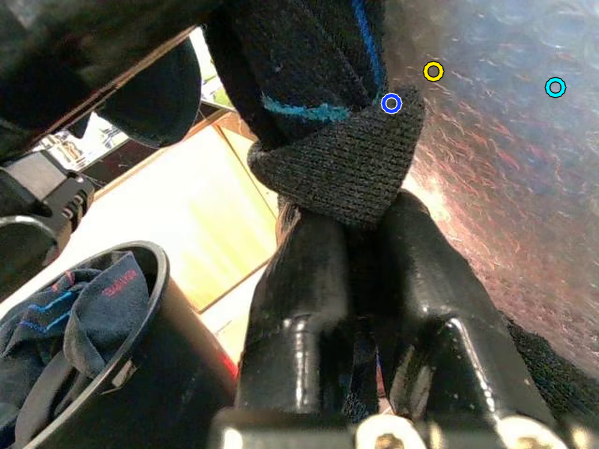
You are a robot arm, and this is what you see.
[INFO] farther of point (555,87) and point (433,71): Point (433,71)
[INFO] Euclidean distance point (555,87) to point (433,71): 3.0 cm
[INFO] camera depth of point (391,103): 7.0 cm
